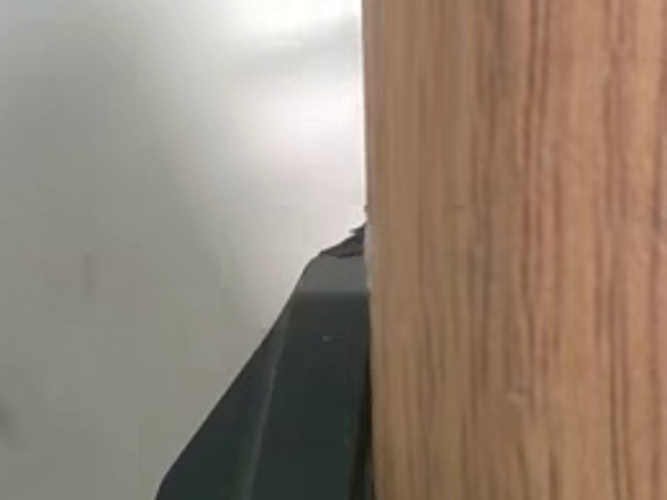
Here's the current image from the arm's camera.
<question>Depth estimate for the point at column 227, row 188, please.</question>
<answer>20.9 centimetres</answer>
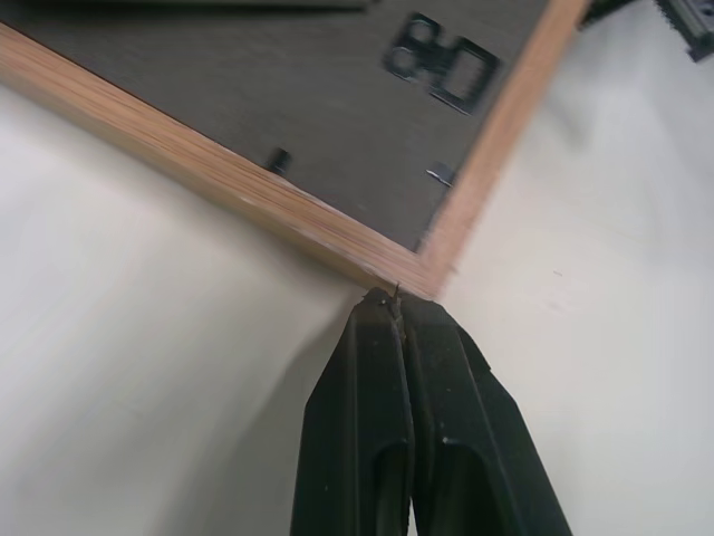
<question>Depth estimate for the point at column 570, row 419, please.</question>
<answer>10.9 centimetres</answer>
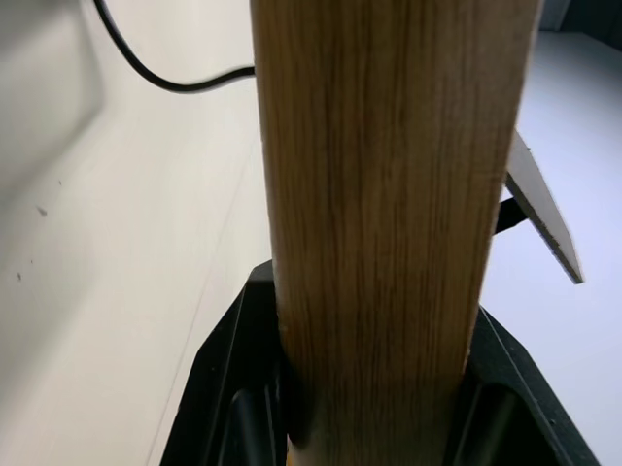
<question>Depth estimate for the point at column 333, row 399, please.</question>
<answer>6.5 centimetres</answer>
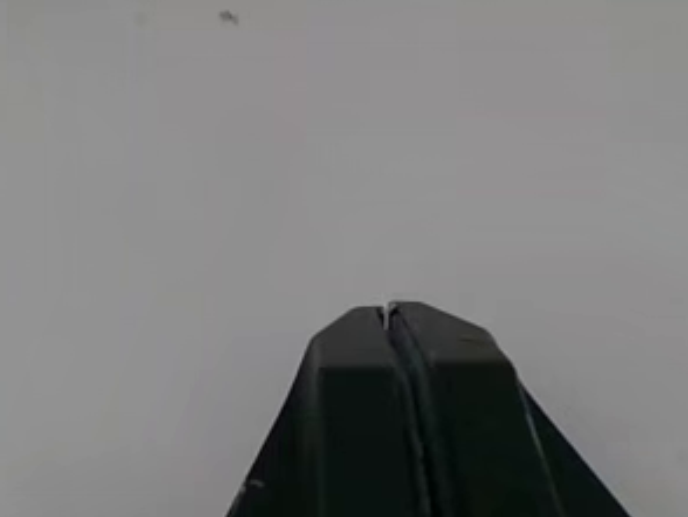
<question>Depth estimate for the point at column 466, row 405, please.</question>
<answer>7.0 centimetres</answer>
